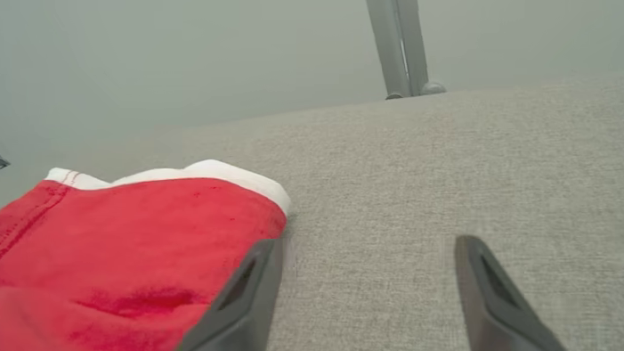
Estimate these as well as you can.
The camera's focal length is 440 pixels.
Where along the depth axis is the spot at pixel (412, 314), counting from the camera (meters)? The spot at pixel (412, 314) sits about 0.190 m away.
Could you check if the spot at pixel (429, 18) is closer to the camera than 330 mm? No
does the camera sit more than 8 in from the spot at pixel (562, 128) Yes
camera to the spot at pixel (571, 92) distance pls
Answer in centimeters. Maybe 32.0 cm.
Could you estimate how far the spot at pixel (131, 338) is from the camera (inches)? I'd say 6.9 in.
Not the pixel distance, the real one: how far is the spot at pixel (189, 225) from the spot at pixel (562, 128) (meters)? Around 0.235 m.
